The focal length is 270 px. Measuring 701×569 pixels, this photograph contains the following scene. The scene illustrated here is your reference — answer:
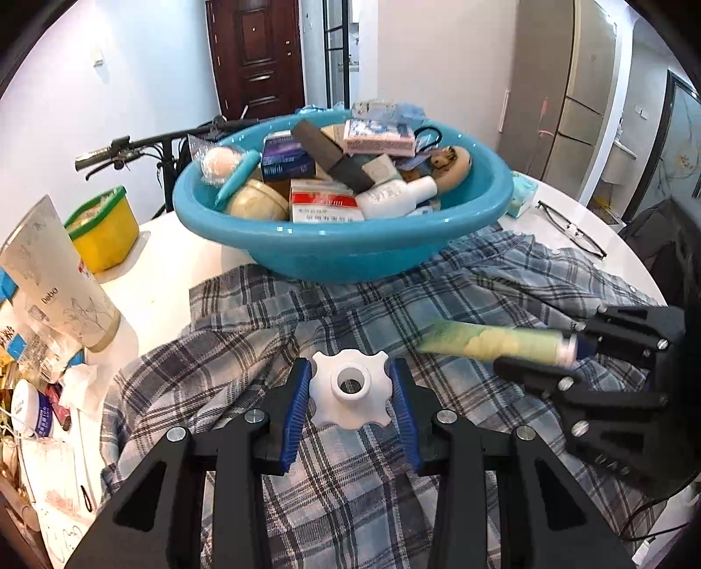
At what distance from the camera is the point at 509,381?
134mm

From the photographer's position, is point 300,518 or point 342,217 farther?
point 342,217

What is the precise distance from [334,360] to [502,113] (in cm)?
199.5

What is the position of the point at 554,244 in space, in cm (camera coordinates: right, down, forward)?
(28.5, -7.2, 29.2)

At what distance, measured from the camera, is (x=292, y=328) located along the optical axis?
210mm

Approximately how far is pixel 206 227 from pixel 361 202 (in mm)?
134

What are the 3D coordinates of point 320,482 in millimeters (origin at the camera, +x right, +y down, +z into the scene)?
(-19, 120, 142)

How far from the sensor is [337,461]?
0.498ft

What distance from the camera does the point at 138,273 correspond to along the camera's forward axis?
0.877 feet

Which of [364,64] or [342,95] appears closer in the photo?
[364,64]

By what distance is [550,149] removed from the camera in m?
1.070

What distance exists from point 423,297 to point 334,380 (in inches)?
5.84

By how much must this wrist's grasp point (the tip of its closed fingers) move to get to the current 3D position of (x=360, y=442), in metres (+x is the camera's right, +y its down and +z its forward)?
(0.007, 0.063, 0.029)

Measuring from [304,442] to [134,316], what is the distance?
231mm

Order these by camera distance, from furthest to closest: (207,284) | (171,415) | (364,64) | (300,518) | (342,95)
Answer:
(342,95) → (364,64) → (207,284) → (171,415) → (300,518)

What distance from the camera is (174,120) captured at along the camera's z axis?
49.49 inches

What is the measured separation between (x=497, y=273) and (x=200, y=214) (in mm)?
264

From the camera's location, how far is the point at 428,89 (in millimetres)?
1121

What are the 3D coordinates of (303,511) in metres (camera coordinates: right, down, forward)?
(-0.030, 0.137, 0.128)

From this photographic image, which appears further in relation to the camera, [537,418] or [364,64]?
[364,64]

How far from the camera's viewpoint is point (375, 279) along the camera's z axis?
22.9 centimetres

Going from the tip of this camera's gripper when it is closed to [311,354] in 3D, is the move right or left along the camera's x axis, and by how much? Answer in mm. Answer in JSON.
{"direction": "left", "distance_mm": 28}

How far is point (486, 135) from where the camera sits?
4.637 feet

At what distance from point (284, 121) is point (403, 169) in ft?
0.685

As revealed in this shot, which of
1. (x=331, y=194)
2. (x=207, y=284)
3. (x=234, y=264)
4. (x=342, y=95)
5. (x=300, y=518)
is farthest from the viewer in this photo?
(x=342, y=95)

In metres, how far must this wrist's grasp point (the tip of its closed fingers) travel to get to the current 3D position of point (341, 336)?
0.081

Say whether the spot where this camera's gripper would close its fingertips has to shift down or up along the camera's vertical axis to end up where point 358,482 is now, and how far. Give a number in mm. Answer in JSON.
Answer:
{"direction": "down", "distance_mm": 84}
